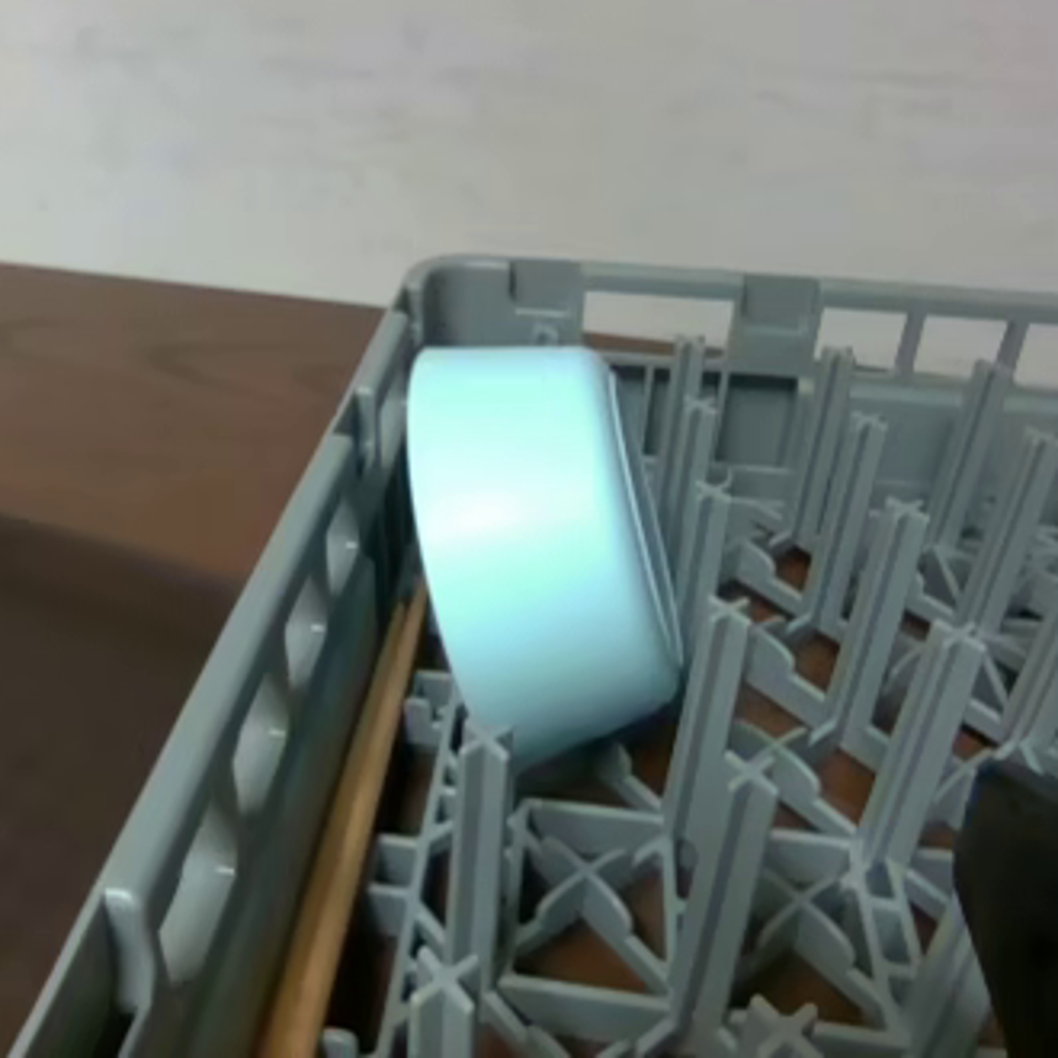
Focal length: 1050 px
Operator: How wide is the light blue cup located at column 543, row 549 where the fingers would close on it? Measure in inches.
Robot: 2.3
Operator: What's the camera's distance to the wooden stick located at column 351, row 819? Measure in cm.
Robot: 27.4
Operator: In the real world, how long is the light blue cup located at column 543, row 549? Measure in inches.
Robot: 4.0
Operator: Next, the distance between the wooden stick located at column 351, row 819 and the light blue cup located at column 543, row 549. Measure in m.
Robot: 0.092
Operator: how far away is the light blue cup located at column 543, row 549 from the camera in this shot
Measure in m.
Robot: 0.243
